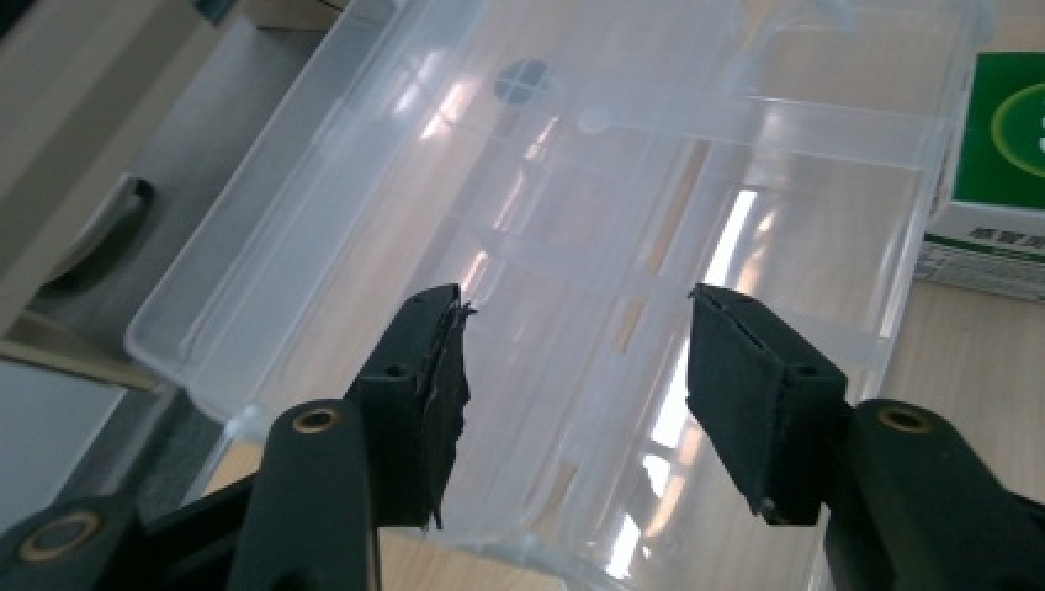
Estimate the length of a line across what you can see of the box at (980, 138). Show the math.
True size ≈ 11.3 cm
Edges: (980, 55), (980, 289)
Apparent size = 289 − 55 = 234 px
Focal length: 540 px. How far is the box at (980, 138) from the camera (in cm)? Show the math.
Depth = focal length × true size ÷ apparent size = 540 × 11.3 ÷ 234 = 26.1 cm
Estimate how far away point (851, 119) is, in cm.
33.6
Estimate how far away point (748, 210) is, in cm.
34.1
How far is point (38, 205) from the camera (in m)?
1.01
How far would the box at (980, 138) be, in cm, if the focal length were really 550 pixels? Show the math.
Depth = focal length × true size ÷ apparent size = 550 × 11.3 ÷ 234 = 26.6 cm
